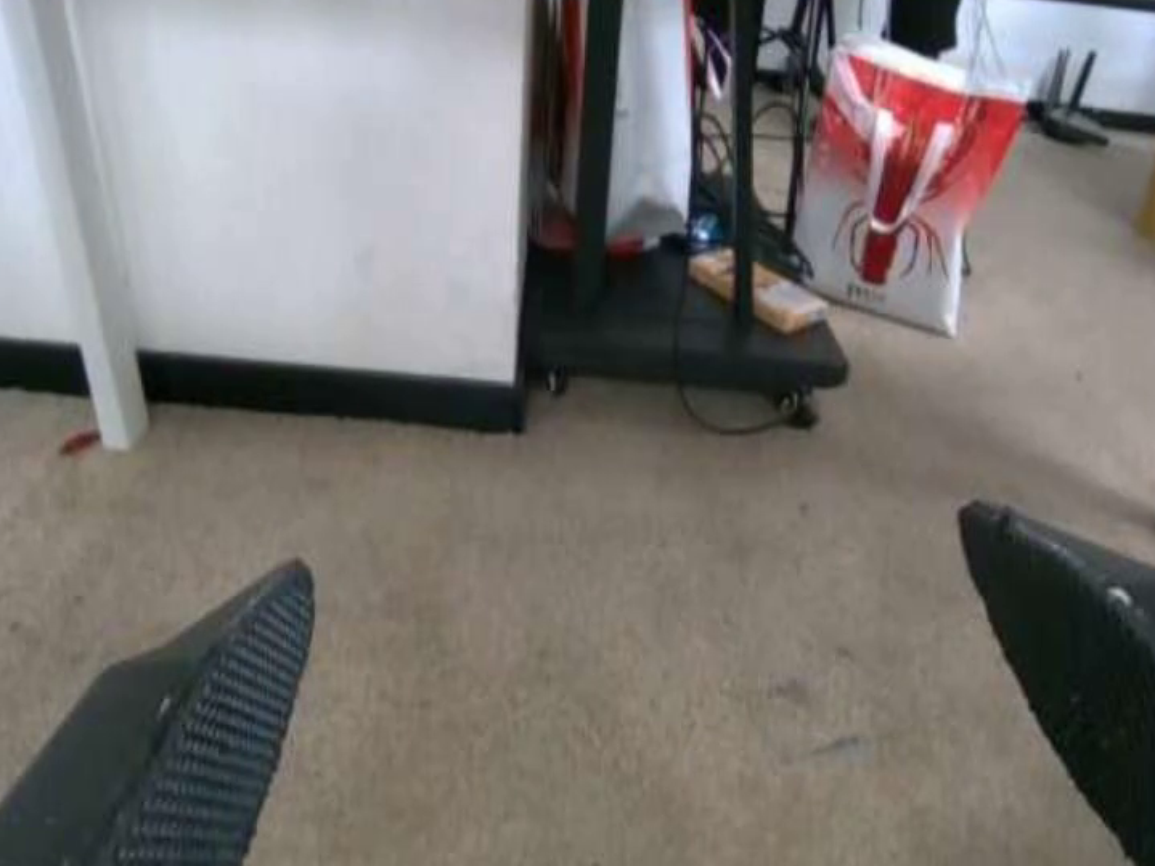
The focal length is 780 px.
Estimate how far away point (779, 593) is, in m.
0.756
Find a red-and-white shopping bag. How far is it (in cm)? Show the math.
Location: (911, 145)
Edges: (810, 155), (976, 207)
Size in the image = sqrt((976 - 810)^2 + (207 - 155)^2) = 174 px
Physical size ≈ 25.2 cm
Depth = focal length * physical size / size in the image = 780 * 25.2 / 174 = 113.0 cm
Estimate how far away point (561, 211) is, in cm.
110.1
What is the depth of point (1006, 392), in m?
1.127
